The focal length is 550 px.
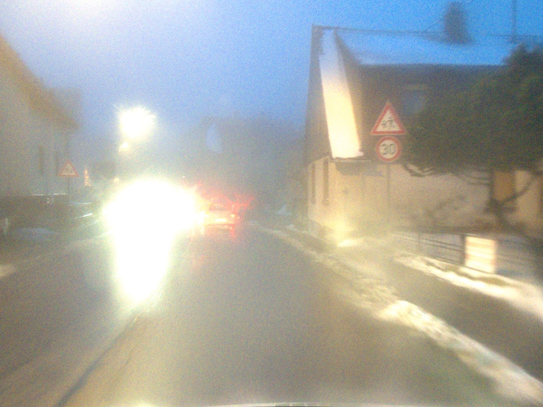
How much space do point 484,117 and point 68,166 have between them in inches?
710

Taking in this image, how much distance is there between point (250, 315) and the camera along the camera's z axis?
730 centimetres

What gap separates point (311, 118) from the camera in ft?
72.6

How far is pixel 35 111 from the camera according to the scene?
927 inches

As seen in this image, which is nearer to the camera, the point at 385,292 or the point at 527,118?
the point at 385,292

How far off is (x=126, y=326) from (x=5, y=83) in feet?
62.0

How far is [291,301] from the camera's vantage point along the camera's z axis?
8172 mm

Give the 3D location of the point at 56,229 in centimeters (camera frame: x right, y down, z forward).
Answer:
(-887, 103, 2293)

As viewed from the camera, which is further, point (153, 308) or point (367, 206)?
point (367, 206)

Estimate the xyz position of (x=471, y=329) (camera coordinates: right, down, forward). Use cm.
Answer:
(227, 137, 617)

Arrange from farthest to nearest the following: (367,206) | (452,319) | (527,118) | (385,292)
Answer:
1. (367,206)
2. (527,118)
3. (385,292)
4. (452,319)

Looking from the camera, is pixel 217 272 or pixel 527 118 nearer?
pixel 527 118

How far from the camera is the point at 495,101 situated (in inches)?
394

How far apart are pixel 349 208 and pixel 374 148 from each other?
3.58 m

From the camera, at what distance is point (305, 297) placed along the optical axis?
8.54m

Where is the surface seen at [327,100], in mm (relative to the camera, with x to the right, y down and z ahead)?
(1817, -3190, 17662)

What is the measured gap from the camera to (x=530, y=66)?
9.14m

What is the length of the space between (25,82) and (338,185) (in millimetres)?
14342

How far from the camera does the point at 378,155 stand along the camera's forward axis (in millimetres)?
13056

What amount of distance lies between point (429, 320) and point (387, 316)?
0.59 m

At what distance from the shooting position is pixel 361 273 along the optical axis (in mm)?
10570

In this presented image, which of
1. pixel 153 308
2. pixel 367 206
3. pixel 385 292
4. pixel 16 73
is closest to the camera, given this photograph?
pixel 153 308

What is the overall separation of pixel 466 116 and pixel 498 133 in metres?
1.54
